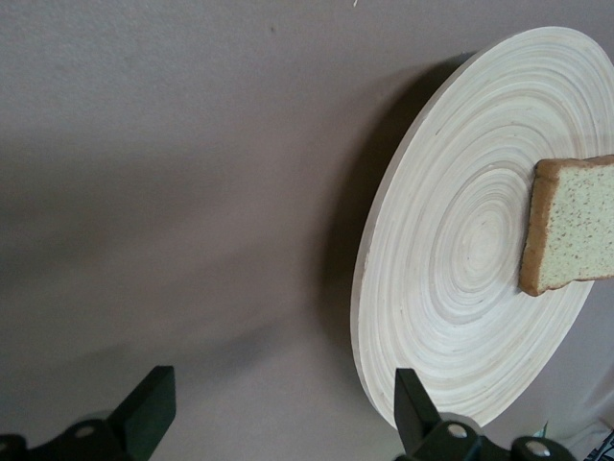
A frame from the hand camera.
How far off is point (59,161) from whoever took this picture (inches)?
About 5.5 in from the camera.
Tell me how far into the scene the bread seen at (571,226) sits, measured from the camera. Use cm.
Maybe 30.1 cm.
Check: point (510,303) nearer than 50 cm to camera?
yes
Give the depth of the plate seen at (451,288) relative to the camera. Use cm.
About 28.3 cm.
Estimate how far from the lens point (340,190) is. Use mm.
Looks like 216 mm.
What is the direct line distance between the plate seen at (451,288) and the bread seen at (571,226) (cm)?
11.8 cm or so.
